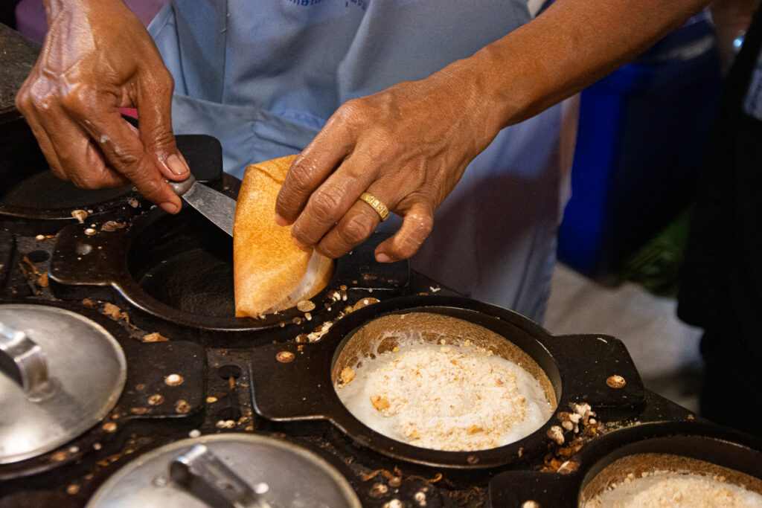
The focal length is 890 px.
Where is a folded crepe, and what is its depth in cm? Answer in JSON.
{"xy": [270, 248], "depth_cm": 57.4}
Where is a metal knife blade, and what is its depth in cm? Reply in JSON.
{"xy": [207, 202], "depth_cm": 62.4}
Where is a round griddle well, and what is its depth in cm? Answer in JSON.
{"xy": [499, 320], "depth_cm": 53.3}
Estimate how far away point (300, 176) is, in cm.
52.4
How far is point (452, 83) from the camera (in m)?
0.564
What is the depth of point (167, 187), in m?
0.609
